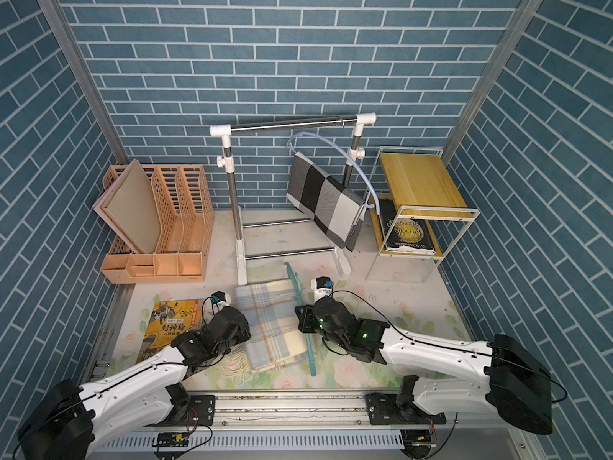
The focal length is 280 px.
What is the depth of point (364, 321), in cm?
64.2
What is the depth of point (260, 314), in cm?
86.9
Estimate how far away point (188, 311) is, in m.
0.913
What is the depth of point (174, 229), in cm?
115.8
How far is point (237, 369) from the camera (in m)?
0.814
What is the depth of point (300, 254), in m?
1.060
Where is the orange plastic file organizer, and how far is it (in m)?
(185, 228), 1.056 m
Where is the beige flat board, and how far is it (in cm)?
(135, 212), 101.8 cm
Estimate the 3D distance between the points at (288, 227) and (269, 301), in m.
0.370
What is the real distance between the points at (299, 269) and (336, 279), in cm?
14.1
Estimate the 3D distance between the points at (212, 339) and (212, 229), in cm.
60.3
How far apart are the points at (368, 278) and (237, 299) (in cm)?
46.2
